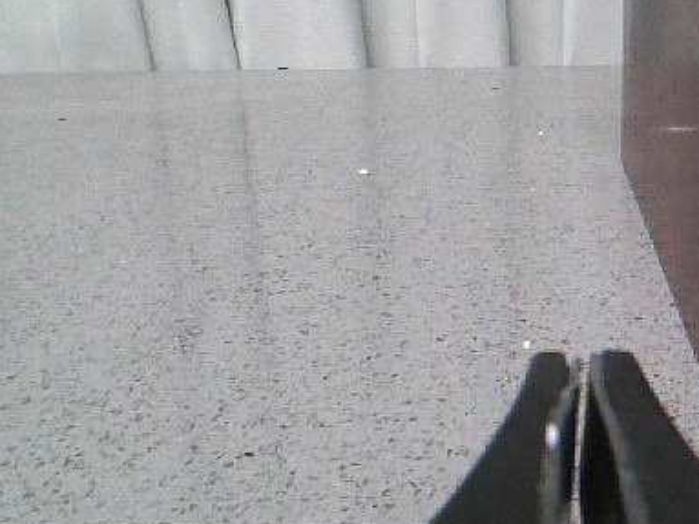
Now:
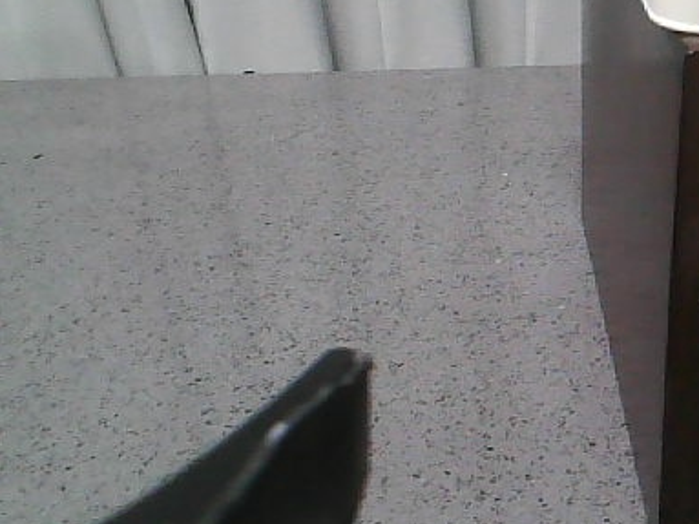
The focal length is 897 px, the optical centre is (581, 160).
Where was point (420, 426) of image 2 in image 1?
[445, 303]
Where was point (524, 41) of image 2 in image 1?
[560, 41]
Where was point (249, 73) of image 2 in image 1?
[282, 69]
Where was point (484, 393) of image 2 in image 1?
[516, 280]
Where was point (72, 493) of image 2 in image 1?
[55, 351]
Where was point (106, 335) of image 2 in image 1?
[112, 238]
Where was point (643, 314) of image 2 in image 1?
[697, 123]
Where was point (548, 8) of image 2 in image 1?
[585, 7]
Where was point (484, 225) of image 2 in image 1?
[518, 167]
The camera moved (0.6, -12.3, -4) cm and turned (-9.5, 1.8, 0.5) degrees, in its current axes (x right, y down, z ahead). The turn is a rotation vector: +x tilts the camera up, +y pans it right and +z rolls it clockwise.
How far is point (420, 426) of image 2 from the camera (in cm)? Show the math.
In image 1: (445, 303)
Lens distortion: small
Without the rotation = (445, 303) rotated by (9.5, -1.8, -0.5) degrees = (418, 155)
Shift in y = 155 − 426 = -271 px
Pixels from centre = 155 − 160 = -5 px
Depth = (focal length × move down − pixels from centre × move ahead) ÷ shift = (897 × (-12.3) − (-5) × (-4)) ÷ (-271) = (-11033.1 − 20) ÷ (-271) = -11053.1 ÷ (-271) = 40.8 cm
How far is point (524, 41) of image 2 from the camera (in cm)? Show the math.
In image 1: (560, 41)
Lens distortion: small
Without the rotation = (560, 41) rotated by (9.5, -1.8, -0.5) degrees = (529, -115)
Shift in y = -115 − 41 = -156 px
Pixels from centre = -115 − 160 = -275 px
Depth = (focal length × move down − pixels from centre × move ahead) ÷ shift = (897 × (-12.3) − (-275) × (-4)) ÷ (-156) = (-11033.1 − 1100) ÷ (-156) = -12133.1 ÷ (-156) = 77.8 cm
